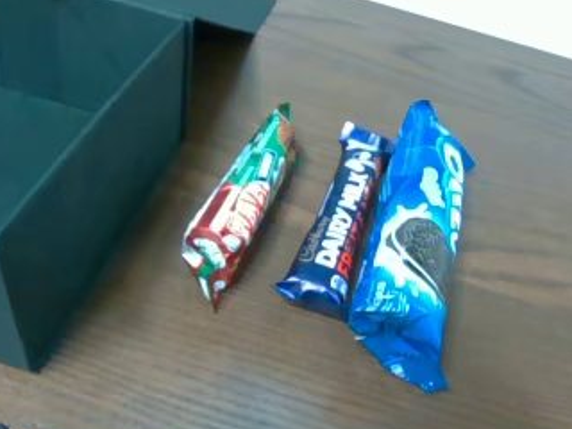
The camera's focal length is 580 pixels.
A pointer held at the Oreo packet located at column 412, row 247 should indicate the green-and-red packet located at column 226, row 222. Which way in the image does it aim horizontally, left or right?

left

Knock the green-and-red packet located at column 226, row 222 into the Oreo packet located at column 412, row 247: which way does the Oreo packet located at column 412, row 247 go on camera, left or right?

right

